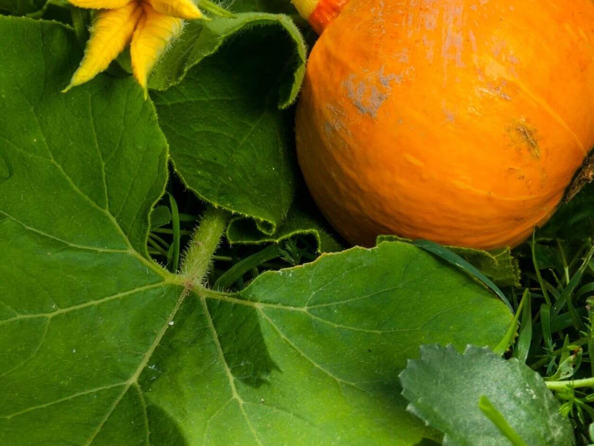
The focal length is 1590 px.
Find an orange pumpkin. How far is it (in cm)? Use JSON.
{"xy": [460, 88], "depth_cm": 76.4}
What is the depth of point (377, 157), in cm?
78.0
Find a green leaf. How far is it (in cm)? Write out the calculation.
Pixel: (238, 117)
Edges: (231, 209), (244, 17)
Size in the image = √((244 − 231)² + (209 − 17)²) = 192 px
Real size ≈ 10.1 cm
Distance from the camera = focal length × real size / size in the image = 1590 × 10.1 / 192 = 83.6 cm
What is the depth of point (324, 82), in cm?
80.0
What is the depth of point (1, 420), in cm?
72.2
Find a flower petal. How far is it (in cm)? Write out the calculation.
Pixel: (106, 41)
Edges: (67, 90), (136, 1)
Size in the image = √((136 − 67)² + (90 − 1)²) = 113 px
Real size ≈ 5.1 cm
Distance from the camera = focal length × real size / size in the image = 1590 × 5.1 / 113 = 71.8 cm
